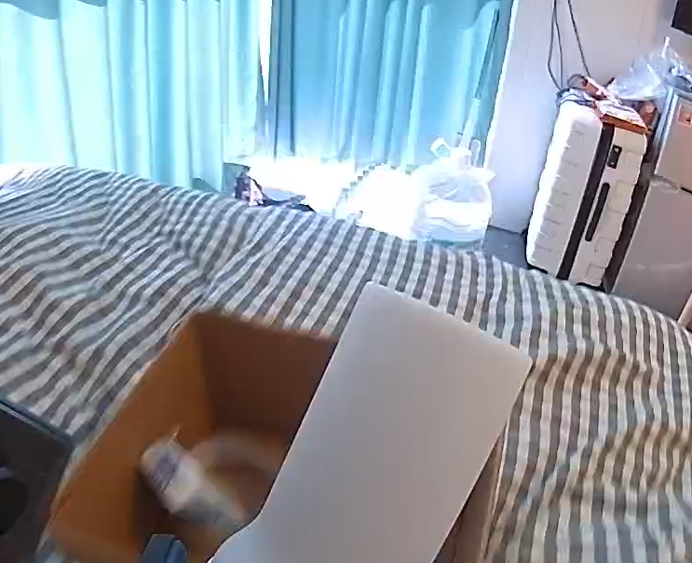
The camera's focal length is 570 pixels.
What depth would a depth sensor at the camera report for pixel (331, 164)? 2.44 m.
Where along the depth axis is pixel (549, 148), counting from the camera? 2.05 m.
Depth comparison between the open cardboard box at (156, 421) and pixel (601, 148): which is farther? Pixel (601, 148).
